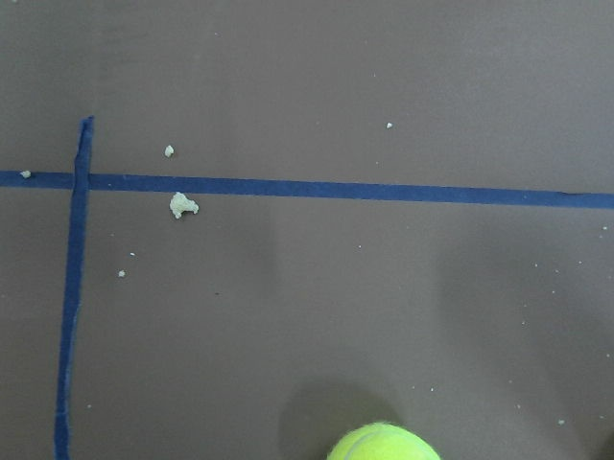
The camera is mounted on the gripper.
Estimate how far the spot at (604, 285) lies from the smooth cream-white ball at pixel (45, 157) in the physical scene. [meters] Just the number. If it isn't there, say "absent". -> absent
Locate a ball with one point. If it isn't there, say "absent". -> (384, 443)
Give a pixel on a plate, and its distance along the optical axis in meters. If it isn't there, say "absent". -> absent
